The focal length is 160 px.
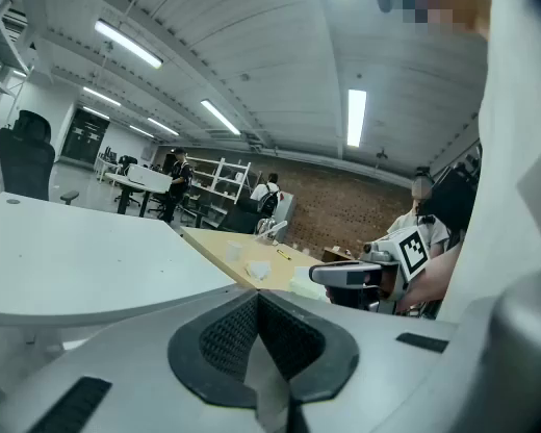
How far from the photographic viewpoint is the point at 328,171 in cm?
366.6

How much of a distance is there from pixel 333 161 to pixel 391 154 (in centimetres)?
123.1

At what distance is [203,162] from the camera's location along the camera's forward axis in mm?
4659

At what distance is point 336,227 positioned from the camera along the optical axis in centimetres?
341.2

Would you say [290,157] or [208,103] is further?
[290,157]

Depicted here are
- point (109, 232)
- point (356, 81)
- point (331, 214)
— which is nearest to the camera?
point (109, 232)

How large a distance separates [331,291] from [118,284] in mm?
429

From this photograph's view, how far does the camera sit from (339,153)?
10.340 ft

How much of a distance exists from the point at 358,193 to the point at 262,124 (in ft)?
8.869

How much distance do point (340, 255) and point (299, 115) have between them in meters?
2.722

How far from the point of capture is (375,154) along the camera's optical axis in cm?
294.1

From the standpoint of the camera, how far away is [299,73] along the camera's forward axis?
169.1 cm

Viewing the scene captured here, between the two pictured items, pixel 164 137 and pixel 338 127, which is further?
pixel 164 137

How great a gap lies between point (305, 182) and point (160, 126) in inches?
199.84

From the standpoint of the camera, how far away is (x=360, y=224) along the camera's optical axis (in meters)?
3.237

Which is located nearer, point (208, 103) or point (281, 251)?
point (281, 251)

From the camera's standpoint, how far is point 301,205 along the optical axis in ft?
12.368

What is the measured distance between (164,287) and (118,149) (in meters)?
6.715

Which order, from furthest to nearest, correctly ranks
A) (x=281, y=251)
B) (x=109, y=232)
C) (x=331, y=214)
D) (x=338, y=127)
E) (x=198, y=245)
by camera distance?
1. (x=331, y=214)
2. (x=338, y=127)
3. (x=281, y=251)
4. (x=198, y=245)
5. (x=109, y=232)

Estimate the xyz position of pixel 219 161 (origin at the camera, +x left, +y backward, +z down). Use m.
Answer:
(1.541, -4.446, -1.669)

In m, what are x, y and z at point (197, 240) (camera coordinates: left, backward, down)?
(0.358, -0.714, 0.122)

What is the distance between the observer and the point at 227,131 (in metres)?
3.980

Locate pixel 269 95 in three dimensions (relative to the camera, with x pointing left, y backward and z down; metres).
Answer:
(-0.033, -2.320, -2.094)
